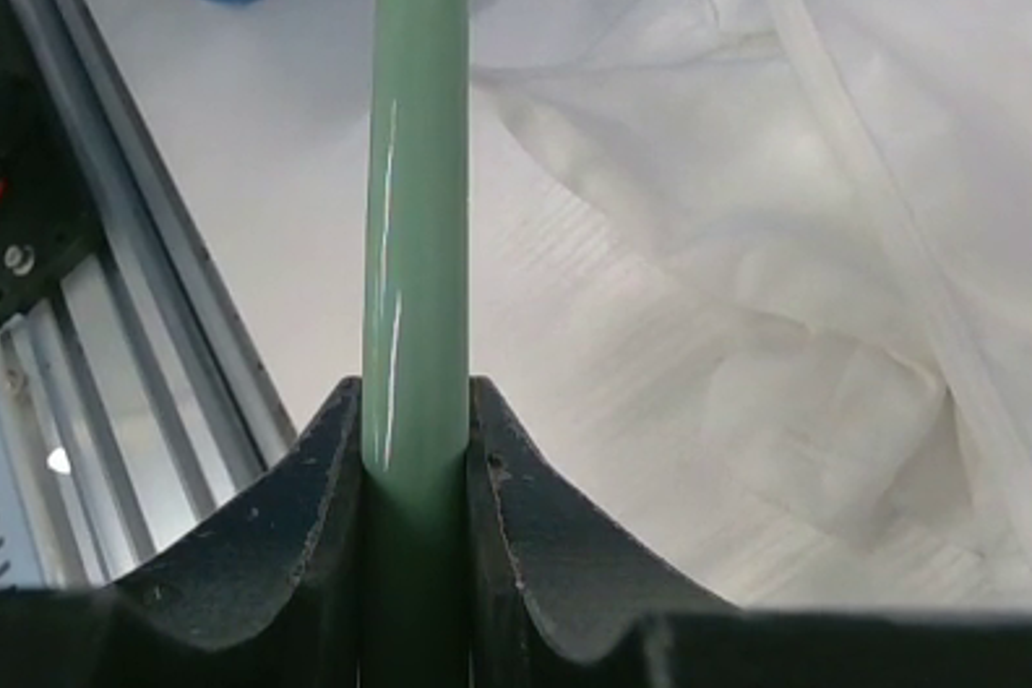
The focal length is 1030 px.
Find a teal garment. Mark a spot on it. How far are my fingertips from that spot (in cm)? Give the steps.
Where the fingertips would meet: pixel (419, 408), depth ≈ 14.9 cm
Teal garment: pixel (413, 665), depth ≈ 10.0 cm
Forward = object depth - fingertip depth = 10.0 - 14.9 = -4.9 cm
Right of the fingertips ≈ 0.1 cm
Down from the fingertips ≈ 1.9 cm
Total distance = √(forward² + right² + down²) = √((-4.9)² + 0.1² + 1.9²) = 5.3 cm
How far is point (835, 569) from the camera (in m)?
0.25
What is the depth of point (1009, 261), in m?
0.23
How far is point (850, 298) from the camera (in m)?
0.25
